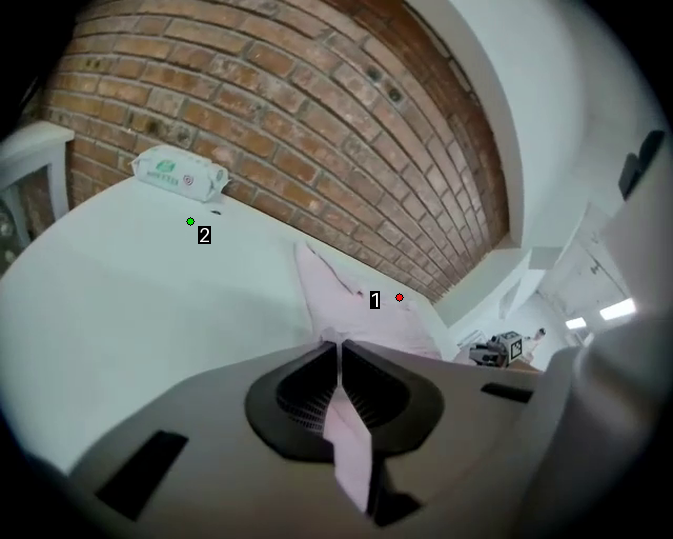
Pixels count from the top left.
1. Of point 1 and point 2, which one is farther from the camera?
point 1
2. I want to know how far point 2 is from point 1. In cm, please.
about 55.9 centimeters
